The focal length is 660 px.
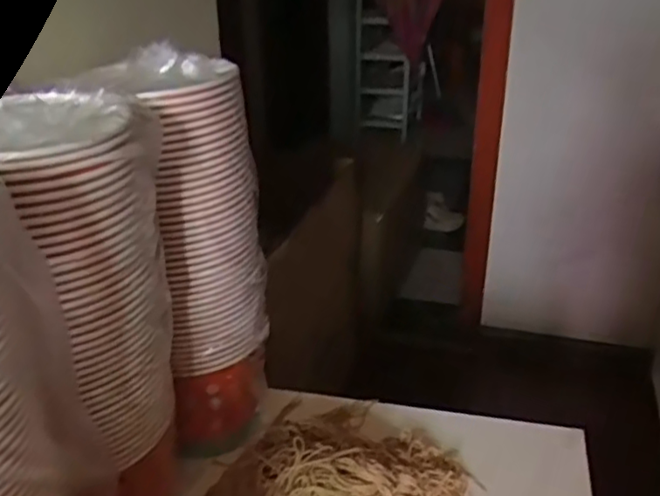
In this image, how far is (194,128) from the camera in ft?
1.906

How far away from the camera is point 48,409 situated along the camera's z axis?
0.448 m

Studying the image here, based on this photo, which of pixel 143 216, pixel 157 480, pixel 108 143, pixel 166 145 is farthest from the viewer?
pixel 157 480

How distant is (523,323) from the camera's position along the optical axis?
2.311 metres

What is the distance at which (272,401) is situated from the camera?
2.741 ft

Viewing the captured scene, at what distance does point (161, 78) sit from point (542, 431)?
0.580 meters

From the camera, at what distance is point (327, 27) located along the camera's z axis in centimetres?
281.3

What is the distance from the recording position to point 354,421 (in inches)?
31.20

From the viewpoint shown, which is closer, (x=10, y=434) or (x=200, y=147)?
(x=10, y=434)

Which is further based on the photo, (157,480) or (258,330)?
(258,330)

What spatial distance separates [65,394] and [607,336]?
2007 mm

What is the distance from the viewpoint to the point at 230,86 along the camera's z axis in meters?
0.591

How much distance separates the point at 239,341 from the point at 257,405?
11.3 centimetres

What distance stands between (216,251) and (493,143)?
1.054m

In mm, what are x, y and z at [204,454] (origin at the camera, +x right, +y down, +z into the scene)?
(-142, 234, 744)

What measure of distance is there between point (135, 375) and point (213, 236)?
0.508ft

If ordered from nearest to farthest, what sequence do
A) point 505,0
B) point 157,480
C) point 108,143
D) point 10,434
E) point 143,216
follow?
1. point 10,434
2. point 108,143
3. point 143,216
4. point 157,480
5. point 505,0

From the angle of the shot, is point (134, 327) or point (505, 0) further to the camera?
point (505, 0)

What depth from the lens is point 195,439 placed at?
0.729 meters

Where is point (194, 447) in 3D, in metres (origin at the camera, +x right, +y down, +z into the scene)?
(-0.152, 0.223, 0.734)

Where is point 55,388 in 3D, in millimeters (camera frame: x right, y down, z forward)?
(-187, 96, 448)

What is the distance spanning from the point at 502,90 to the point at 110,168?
38.97 inches

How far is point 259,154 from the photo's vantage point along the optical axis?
6.749 ft
